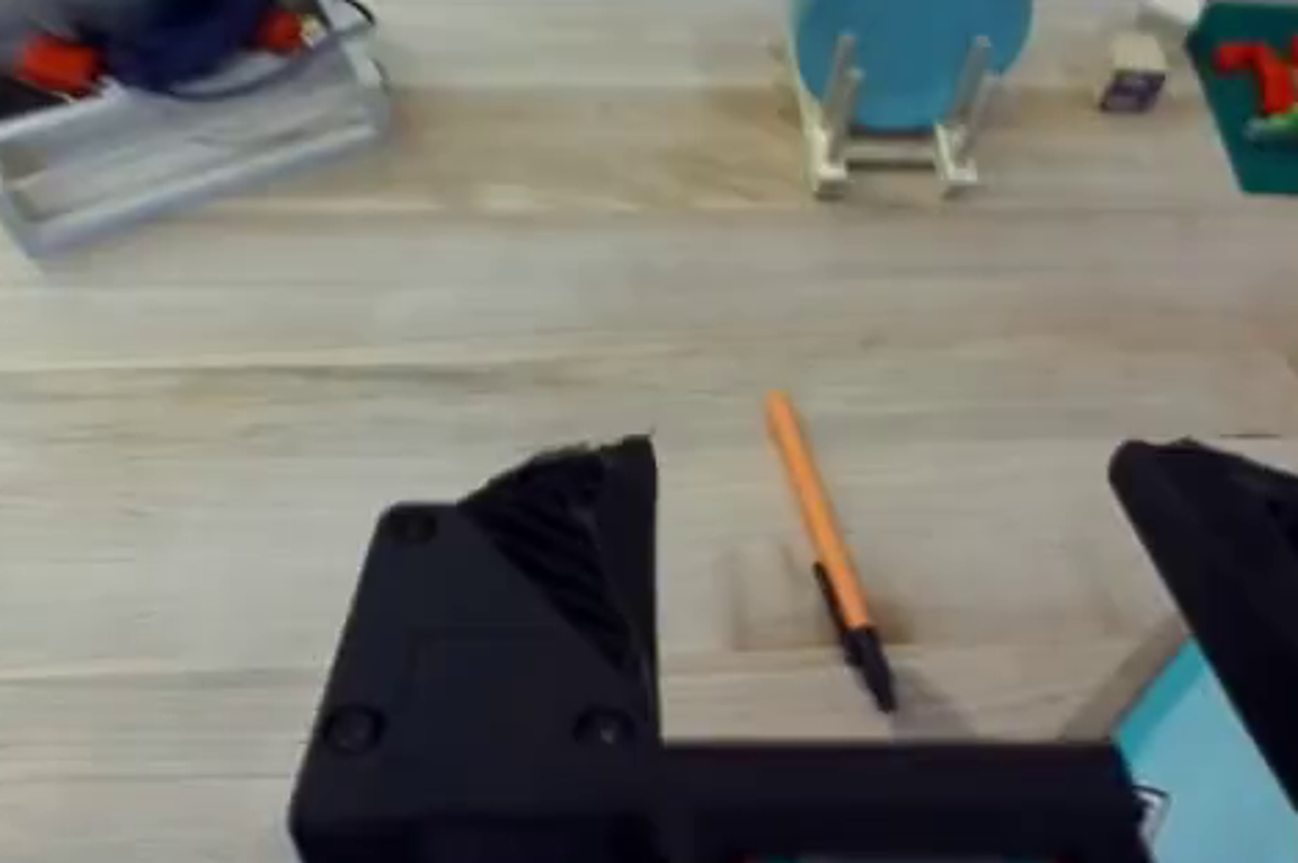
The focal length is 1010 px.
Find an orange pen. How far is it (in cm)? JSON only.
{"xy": [826, 546], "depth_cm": 41.4}
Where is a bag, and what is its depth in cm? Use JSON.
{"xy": [1180, 745], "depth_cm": 34.0}
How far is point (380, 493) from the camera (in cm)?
42.5
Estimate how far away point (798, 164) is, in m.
0.535
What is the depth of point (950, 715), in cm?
39.0
